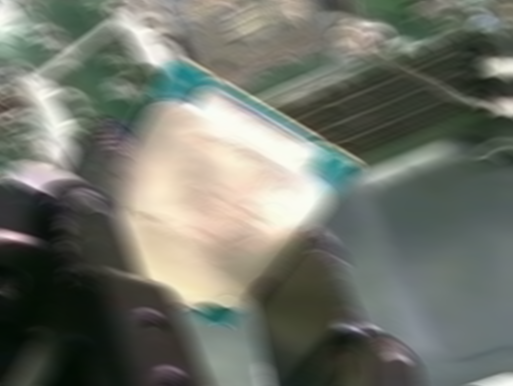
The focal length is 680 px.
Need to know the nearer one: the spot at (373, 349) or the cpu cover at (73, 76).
the spot at (373, 349)
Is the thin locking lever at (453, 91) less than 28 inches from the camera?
yes
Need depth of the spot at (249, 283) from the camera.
6.1 inches
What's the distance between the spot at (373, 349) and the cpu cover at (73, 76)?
8.8 inches
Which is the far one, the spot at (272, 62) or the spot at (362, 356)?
the spot at (272, 62)
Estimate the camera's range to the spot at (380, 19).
12.0 inches
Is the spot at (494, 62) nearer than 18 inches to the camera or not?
yes
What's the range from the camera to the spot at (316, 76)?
12.3 inches
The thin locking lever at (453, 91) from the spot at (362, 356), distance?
8.9 inches
